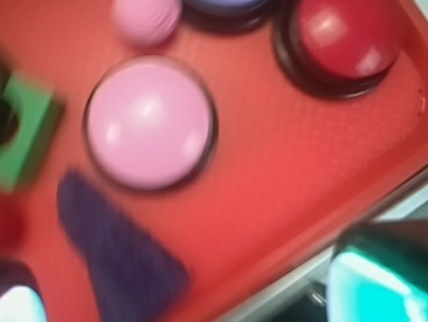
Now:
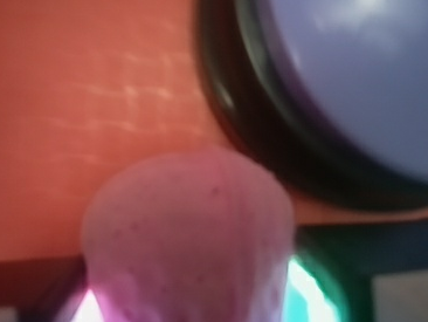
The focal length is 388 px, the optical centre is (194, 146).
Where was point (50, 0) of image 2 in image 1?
out of view
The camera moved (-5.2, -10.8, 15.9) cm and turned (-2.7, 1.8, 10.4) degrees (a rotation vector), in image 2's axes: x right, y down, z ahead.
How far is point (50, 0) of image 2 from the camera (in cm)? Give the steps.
Match in image 1: out of view, so can't triangulate
Depth by eye ≈ 9.4 cm
